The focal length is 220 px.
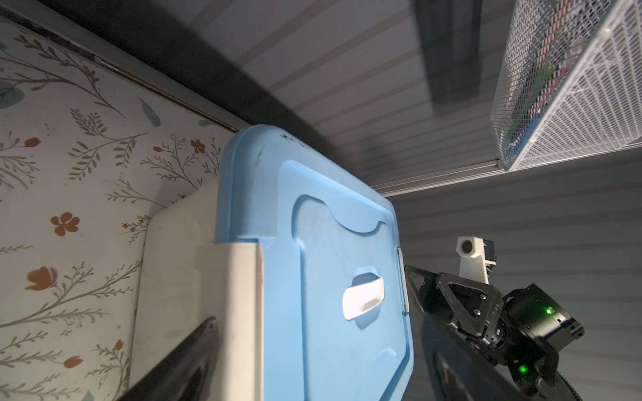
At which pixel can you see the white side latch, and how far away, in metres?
(229, 313), 0.105 metres

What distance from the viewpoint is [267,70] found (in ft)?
0.98

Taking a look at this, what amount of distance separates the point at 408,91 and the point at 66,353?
0.47m

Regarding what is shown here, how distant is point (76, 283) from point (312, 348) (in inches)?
7.78

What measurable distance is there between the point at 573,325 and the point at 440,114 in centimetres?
35.8

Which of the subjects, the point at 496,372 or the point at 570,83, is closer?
the point at 496,372

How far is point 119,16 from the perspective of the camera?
22.4 cm

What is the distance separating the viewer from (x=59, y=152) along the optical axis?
186 mm

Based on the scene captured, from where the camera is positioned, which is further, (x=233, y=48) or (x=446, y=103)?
(x=446, y=103)

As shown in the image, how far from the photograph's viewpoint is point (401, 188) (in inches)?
31.64

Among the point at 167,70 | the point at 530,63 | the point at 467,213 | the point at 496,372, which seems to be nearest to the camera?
the point at 496,372

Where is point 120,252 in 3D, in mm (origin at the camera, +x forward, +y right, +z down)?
(209, -186, 45)

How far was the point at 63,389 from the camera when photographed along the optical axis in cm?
16.8

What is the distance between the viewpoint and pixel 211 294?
11.2 centimetres

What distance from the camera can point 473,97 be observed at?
0.38m

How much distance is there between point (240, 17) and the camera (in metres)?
0.23

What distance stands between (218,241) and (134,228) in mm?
168

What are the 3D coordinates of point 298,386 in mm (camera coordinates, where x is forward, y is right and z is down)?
(133, -14, 102)
